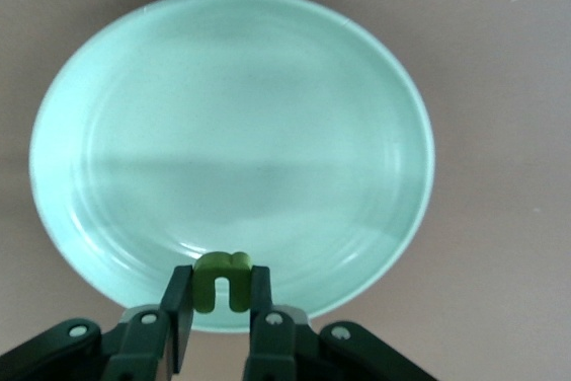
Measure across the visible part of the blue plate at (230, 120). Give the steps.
Physical size ~ 18.9 cm
Opposite edges: (32, 140), (433, 160)
Size in pixels = sqrt((433 - 32)**2 + (160 - 140)**2) = 401 px
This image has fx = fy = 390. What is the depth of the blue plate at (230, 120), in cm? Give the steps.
Distance from the camera = focal length * physical size / size in pixels = 390 * 18.9 / 401 = 18.4 cm
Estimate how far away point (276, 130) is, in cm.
20.3
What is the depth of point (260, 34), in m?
0.178
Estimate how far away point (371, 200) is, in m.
0.216
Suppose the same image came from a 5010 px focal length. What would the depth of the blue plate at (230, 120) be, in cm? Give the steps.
Distance from the camera = focal length * physical size / size in pixels = 5010 * 18.9 / 401 = 236.1 cm
